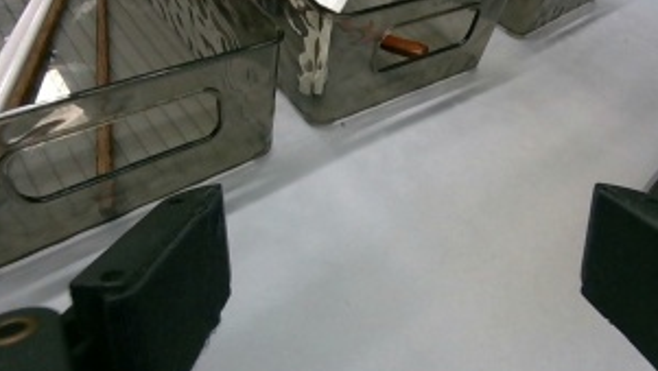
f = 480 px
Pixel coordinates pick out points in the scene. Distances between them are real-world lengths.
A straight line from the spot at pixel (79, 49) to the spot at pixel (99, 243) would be 0.143m long.
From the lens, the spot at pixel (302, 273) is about 0.226m away.
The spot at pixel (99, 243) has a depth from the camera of 0.222m.
